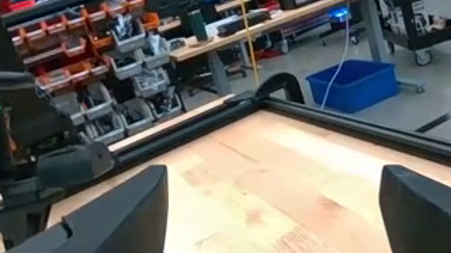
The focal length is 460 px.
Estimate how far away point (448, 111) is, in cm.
244.4
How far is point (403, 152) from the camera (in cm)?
51.9
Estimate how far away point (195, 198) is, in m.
0.57
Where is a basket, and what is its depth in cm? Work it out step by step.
Position in the image: (364, 86)
Opposite edges: (315, 100), (394, 69)
Span in pixels = √((394 - 315)² + (100 - 69)²) = 85 px
Real span ≈ 53.4 cm
Distance = focal length × real span / span in pixels = 460 × 53.4 / 85 = 289.0 cm
